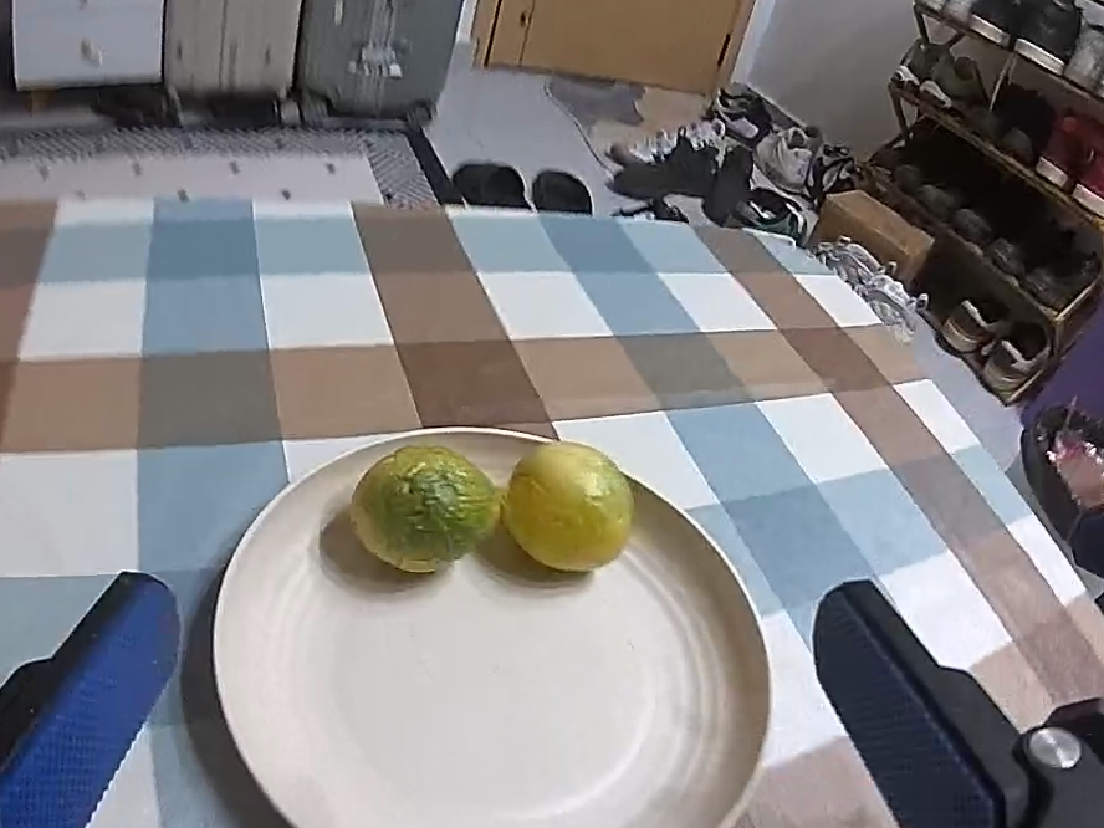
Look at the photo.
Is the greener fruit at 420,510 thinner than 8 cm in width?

yes

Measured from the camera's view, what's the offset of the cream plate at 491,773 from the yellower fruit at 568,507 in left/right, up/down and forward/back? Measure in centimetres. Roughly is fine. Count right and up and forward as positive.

[-3, -8, -5]

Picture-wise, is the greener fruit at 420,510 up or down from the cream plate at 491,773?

up

